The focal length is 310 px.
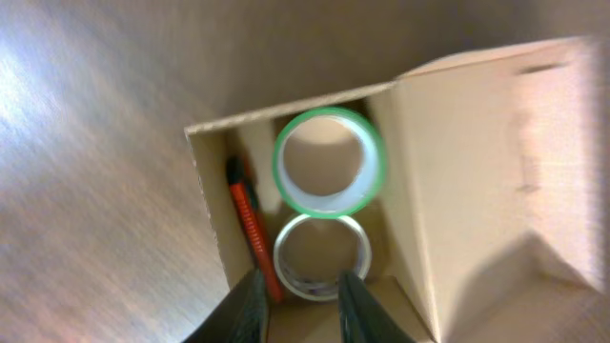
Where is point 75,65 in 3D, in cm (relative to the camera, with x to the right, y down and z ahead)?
(-20.8, -9.7, 28.2)

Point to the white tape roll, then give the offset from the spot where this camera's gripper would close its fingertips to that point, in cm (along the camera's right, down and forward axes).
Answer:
(320, 257), offset (1.9, 5.5, 22.3)

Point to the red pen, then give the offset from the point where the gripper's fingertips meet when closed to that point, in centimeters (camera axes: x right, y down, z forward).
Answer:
(250, 224), offset (-4.7, 1.5, 18.9)

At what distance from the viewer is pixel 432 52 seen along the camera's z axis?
28.7 cm

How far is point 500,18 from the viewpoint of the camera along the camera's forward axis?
284mm

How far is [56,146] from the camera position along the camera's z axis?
293mm

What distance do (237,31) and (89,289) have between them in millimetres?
301

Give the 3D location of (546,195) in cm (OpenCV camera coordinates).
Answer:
(19.8, 2.1, 24.8)

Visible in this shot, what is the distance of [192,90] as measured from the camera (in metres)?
0.29

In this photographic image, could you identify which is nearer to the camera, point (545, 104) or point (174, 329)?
point (545, 104)

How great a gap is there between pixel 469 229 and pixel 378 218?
0.302 ft

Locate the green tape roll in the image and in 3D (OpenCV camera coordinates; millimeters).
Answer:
[328,164], at (25, -6, 302)

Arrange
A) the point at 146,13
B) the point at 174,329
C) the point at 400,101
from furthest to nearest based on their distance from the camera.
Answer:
1. the point at 174,329
2. the point at 146,13
3. the point at 400,101

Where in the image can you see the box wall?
(214,210)

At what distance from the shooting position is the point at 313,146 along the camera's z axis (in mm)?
299

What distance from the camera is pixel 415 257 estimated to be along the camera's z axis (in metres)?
0.24

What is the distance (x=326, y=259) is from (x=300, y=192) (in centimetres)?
7.8

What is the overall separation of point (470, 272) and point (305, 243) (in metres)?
0.15

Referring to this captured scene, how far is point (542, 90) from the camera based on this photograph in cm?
23.0

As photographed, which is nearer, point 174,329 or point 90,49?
point 90,49

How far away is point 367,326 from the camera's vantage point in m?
0.06
